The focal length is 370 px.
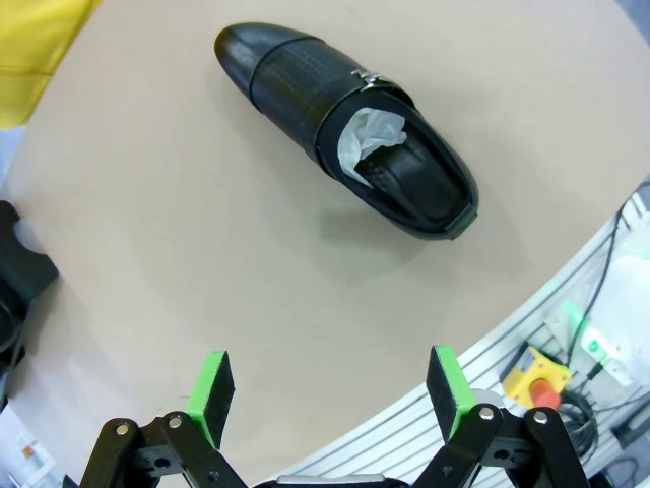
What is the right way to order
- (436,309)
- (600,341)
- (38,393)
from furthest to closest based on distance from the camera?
(38,393)
(600,341)
(436,309)

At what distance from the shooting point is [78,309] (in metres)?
0.426

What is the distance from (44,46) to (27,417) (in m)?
0.707

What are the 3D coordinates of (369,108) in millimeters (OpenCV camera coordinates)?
(30, -97, 235)

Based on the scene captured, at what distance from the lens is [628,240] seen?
0.402 m

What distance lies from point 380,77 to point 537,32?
190 millimetres

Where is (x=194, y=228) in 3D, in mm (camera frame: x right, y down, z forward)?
(-136, -25, 369)

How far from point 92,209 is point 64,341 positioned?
0.734 ft

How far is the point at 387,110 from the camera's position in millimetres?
234

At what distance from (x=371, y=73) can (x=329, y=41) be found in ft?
0.322

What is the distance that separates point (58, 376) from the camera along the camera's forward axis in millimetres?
471

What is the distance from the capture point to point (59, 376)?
471 millimetres

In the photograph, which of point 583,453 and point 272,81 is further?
point 583,453

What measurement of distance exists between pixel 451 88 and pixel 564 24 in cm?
15.0

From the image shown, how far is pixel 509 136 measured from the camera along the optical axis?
0.298m

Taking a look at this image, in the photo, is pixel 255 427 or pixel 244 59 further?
pixel 255 427

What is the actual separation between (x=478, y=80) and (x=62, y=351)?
646 millimetres

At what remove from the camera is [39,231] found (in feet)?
1.352

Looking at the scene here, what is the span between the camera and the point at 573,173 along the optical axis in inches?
11.55

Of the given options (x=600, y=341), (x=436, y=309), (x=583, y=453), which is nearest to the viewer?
(x=436, y=309)

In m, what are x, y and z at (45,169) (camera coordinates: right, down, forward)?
(-0.378, -0.112, 0.389)

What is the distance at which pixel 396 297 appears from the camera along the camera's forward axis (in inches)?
13.77
